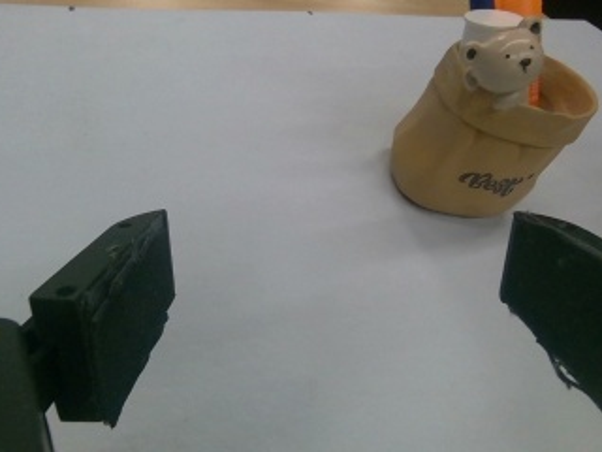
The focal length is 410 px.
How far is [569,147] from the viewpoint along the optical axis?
326mm

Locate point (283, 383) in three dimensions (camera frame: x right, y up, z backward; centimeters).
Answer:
(-0.7, -6.3, -16.3)

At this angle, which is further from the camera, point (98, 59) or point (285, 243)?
point (98, 59)

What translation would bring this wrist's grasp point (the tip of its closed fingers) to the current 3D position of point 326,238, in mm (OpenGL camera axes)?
(5, 1, -101)

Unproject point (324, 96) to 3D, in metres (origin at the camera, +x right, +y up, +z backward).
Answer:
(0.017, 0.094, -0.298)

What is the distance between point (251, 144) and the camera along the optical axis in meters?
0.249

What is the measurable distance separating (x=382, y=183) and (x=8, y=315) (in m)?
0.199

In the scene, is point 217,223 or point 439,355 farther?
point 217,223

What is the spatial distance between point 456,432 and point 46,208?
0.207m

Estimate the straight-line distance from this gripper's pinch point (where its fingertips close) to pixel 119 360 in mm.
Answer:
61

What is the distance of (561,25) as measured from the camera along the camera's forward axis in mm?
503

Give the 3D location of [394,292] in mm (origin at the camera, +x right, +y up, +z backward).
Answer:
(46, -33, -202)

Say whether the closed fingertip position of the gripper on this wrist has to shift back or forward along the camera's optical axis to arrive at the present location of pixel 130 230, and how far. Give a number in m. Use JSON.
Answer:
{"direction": "back", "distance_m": 0.031}

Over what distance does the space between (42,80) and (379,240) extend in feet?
0.737

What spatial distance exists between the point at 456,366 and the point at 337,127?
0.167 m

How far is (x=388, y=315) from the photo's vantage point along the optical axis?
0.632 ft

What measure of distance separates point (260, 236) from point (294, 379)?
2.85 inches

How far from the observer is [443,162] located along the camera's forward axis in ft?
0.708

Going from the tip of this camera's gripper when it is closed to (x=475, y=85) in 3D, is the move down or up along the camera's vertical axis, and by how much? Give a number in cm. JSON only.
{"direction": "up", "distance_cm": 7.2}

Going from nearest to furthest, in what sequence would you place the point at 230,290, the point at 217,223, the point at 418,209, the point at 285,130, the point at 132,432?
the point at 132,432 < the point at 230,290 < the point at 217,223 < the point at 418,209 < the point at 285,130

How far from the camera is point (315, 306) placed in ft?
0.616

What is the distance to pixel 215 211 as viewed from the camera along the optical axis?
0.210m

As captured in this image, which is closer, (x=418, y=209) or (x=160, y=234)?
(x=160, y=234)

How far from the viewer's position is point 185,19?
327 mm

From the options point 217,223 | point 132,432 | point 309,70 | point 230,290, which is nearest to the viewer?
point 132,432

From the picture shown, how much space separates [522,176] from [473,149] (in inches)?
1.33

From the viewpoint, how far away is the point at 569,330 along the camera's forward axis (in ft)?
0.257
